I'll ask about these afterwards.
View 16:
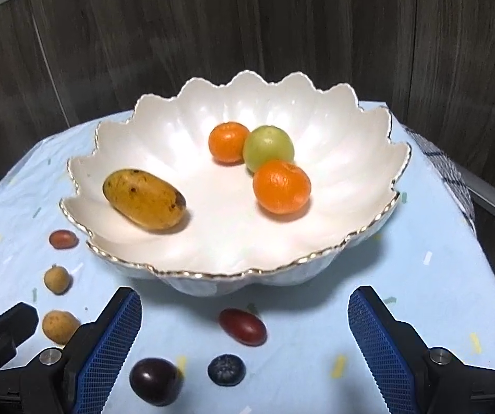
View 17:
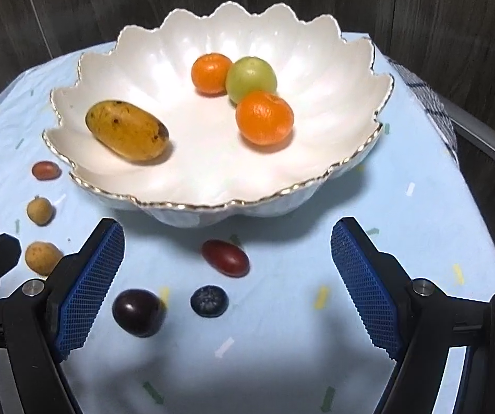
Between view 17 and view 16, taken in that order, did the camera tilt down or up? up
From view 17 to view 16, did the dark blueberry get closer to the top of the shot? no
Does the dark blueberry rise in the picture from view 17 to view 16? no
